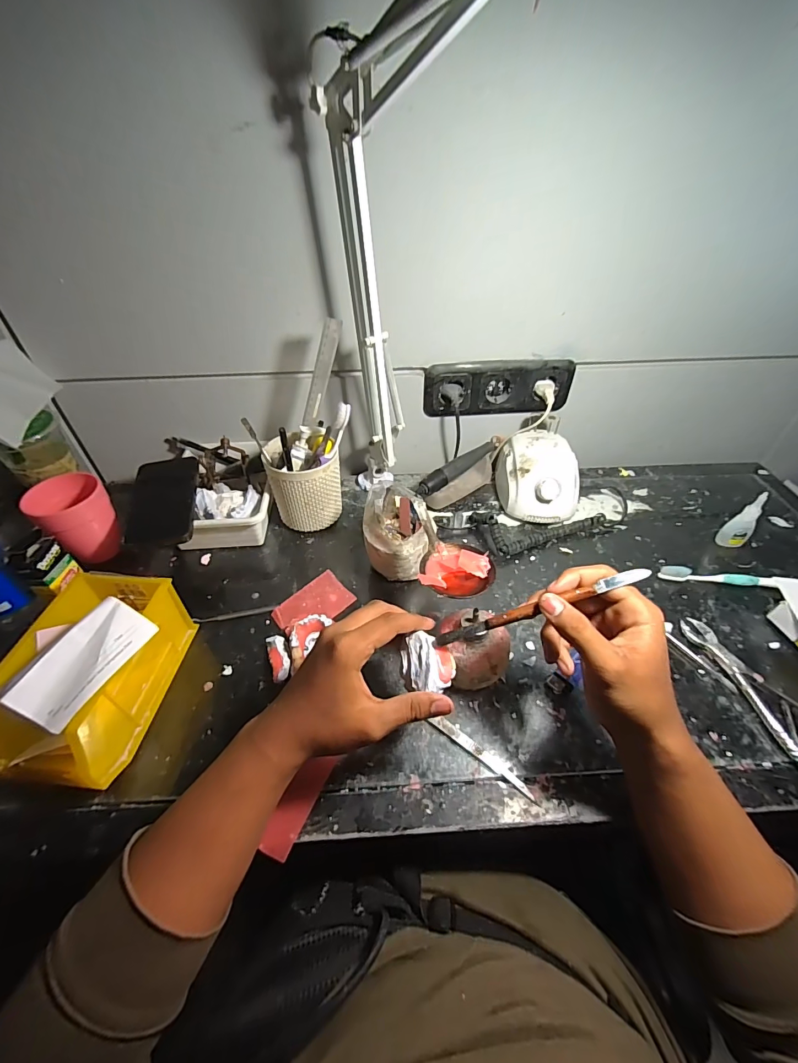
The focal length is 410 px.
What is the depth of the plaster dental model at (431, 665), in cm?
35.4
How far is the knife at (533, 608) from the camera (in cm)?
33.2
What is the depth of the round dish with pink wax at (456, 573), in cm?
40.6
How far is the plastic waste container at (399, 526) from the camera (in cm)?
50.7
